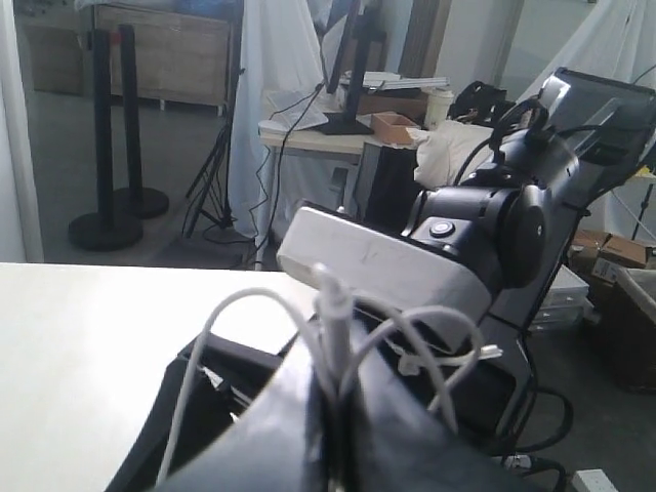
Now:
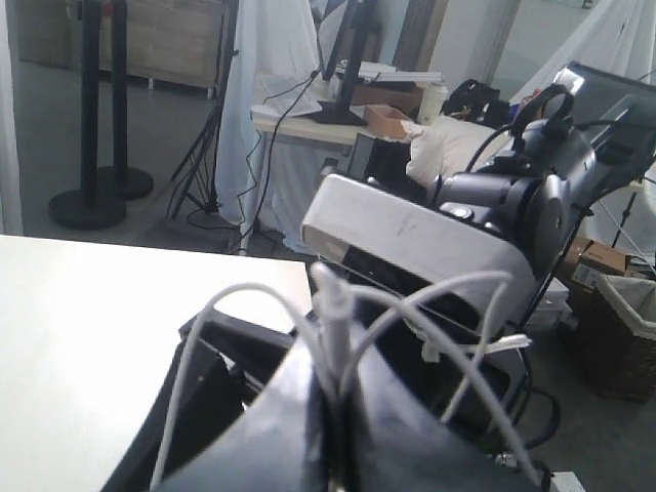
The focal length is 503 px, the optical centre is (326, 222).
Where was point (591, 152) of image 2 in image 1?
[575, 158]
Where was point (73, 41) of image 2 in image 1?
[84, 68]
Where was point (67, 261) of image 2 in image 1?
[85, 286]
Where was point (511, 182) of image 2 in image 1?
[491, 194]
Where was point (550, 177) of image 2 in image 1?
[529, 187]
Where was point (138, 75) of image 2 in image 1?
[149, 97]
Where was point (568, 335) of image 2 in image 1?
[590, 331]
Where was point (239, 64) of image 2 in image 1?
[245, 81]
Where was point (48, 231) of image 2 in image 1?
[69, 255]
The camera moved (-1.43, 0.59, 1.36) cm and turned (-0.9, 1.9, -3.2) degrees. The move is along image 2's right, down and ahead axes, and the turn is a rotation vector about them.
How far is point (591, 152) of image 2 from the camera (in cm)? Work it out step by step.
Same point in image 1: (575, 158)
Lens distortion: small
Corrected for the turn = (575, 158) rotated by (0.9, -1.9, 3.2) degrees = (558, 164)
Shift in x = 558 - 591 = -33 px
Pixels from centre = 558 - 326 = 232 px
Depth = (focal length * move right - pixels from centre * move ahead) / shift = (503 * (-1.43) - 232 * 1.36) / (-33) = (-719.29 - 315.52) / (-33) = -1034.81 / (-33) = 31.4 cm
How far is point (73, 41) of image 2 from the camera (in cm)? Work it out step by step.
Same point in image 1: (84, 68)
Lens distortion: small
Corrected for the turn = (84, 68) rotated by (0.9, -1.9, 3.2) degrees = (71, 43)
Shift in x = 71 - 73 = -2 px, too small to triangulate
Depth by eye ~ 398.9 cm
